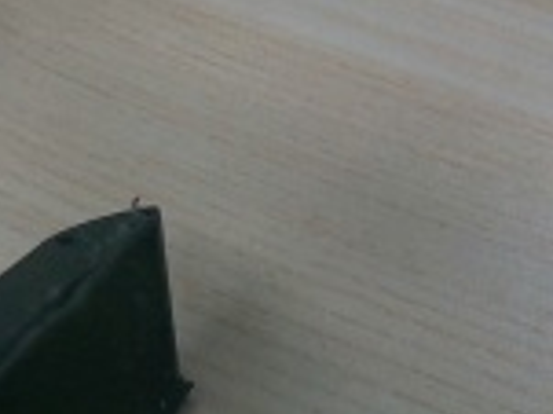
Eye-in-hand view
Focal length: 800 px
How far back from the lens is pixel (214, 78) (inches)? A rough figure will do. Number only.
5

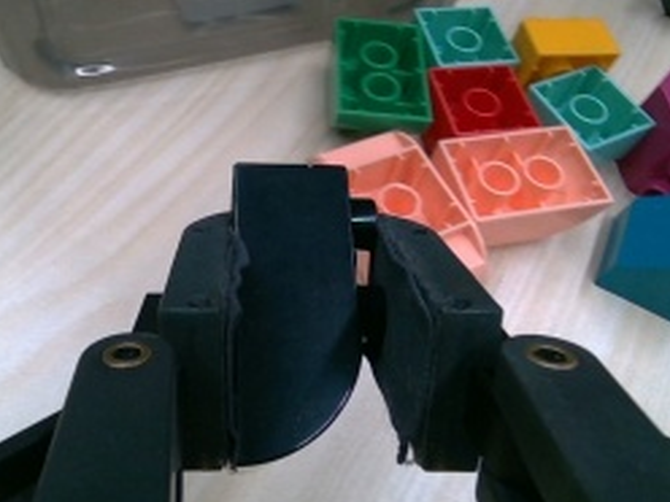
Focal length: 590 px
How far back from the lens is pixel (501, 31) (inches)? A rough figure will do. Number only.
9

